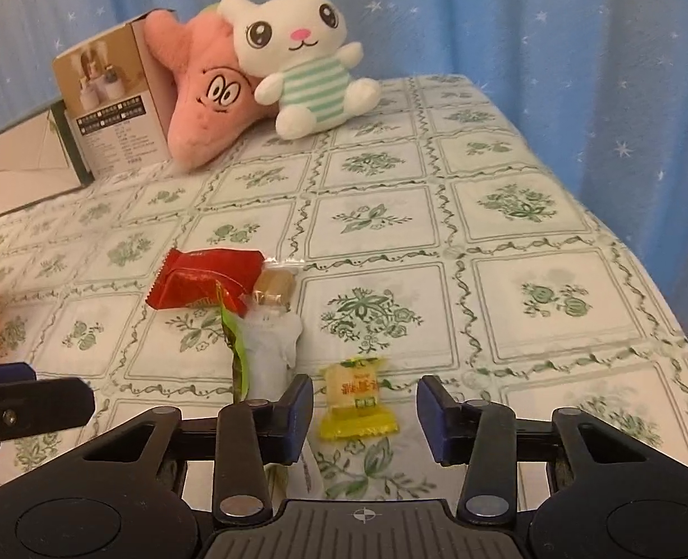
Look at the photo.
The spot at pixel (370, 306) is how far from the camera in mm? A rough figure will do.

Roughly 226 mm.

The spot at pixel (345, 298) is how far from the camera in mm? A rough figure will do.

Roughly 235 mm.

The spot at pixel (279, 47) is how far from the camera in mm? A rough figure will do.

Roughly 361 mm.

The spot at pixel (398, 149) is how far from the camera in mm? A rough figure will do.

Roughly 361 mm.

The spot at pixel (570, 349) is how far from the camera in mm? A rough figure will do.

Roughly 178 mm.

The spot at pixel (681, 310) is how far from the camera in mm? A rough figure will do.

Roughly 760 mm.

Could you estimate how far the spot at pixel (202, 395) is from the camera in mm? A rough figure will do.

I'd say 200 mm.

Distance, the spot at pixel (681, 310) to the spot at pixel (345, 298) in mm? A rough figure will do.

My estimate is 959 mm.

